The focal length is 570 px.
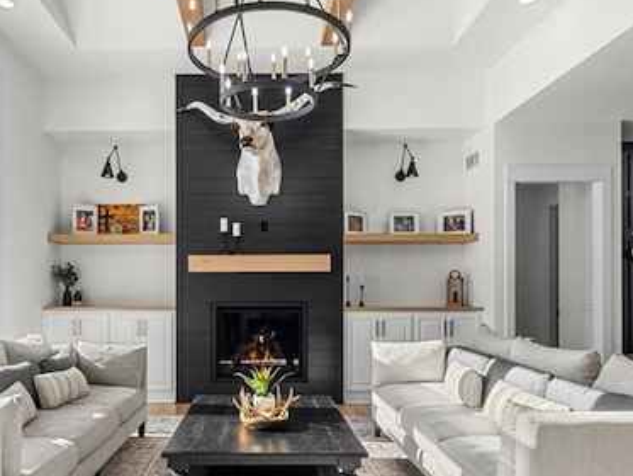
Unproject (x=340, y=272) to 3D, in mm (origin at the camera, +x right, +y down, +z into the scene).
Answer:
(219, 352, 5638)

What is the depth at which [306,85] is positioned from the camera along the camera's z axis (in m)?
3.21

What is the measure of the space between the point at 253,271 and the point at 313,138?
4.70 ft

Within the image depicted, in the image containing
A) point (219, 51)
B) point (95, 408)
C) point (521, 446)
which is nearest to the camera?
point (521, 446)

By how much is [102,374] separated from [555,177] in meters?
4.45

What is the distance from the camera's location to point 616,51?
13.3ft

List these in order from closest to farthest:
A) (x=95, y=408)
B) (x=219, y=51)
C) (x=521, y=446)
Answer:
1. (x=521, y=446)
2. (x=95, y=408)
3. (x=219, y=51)

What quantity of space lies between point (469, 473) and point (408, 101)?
4077 mm

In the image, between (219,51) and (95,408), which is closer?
(95,408)

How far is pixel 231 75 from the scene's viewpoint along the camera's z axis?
5.54 metres

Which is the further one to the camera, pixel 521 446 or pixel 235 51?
pixel 235 51

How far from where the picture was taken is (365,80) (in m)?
5.83

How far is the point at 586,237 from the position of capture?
6.08 m

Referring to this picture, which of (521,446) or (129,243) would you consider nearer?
(521,446)

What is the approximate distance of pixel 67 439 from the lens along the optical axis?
269cm

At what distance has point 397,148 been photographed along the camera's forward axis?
21.0ft

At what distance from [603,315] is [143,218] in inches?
182

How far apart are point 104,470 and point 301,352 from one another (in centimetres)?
251

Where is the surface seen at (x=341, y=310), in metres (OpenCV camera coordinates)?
(0.24, 0.72, 5.64)

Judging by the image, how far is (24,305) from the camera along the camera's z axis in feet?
16.3

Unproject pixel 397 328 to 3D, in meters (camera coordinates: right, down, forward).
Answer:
(0.79, 0.91, 5.68)

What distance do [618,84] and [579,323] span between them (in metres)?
2.51

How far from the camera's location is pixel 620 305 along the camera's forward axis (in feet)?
18.5
